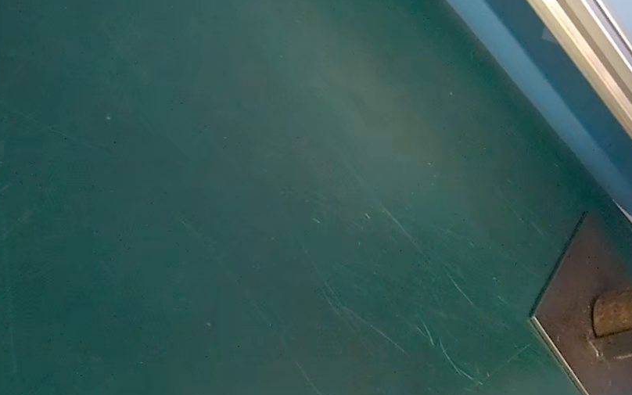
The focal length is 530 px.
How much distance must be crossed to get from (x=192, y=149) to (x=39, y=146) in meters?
0.064

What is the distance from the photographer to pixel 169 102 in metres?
0.284

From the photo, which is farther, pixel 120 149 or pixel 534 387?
pixel 534 387

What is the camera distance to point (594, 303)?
39.6 centimetres

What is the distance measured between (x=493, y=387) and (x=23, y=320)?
0.859ft

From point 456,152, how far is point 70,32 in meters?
0.239

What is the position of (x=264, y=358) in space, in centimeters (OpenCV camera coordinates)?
(-2.5, 7.5, 25.4)

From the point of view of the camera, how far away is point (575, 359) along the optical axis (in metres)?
0.365

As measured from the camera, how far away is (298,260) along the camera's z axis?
11.19 inches

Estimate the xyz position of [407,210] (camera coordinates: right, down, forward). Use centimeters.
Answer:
(5.9, 1.0, 33.7)

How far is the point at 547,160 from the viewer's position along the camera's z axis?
0.437m

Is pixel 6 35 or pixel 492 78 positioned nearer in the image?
pixel 6 35

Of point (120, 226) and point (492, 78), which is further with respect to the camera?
point (492, 78)

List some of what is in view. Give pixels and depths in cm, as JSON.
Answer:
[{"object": "base plate", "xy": [582, 336], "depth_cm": 37.8}]

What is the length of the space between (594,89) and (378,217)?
212 mm

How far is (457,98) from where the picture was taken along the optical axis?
1.325ft

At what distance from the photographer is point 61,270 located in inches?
9.02

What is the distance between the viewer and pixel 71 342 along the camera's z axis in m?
0.219
